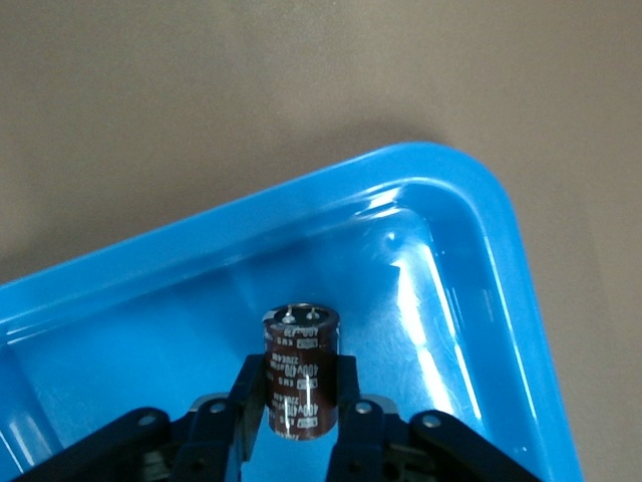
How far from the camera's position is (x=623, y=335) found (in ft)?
0.570

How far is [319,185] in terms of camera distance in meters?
0.127

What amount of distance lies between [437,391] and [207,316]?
107 mm

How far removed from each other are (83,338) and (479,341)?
16.9 cm

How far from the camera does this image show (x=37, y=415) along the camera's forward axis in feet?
0.579

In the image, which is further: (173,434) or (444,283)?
(444,283)

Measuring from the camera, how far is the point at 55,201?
162 mm

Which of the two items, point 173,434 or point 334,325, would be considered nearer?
point 173,434

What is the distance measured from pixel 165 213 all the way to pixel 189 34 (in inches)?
2.80

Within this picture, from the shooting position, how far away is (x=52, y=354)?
17.1 centimetres

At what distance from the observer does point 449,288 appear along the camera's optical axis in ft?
0.536

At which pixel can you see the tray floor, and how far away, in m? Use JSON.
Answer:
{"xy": [363, 291], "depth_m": 0.165}

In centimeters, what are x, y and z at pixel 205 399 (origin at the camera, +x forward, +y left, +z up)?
(13.4, 4.1, -5.3)

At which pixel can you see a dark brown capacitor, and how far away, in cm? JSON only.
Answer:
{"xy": [301, 341], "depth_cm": 13.9}

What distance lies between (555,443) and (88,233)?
20.4cm

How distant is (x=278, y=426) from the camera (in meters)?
0.146

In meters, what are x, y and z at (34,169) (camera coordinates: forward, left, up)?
(0.160, 0.120, 0.032)

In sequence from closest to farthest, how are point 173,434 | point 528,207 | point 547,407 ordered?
point 173,434 < point 547,407 < point 528,207

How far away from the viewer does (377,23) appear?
0.149 metres
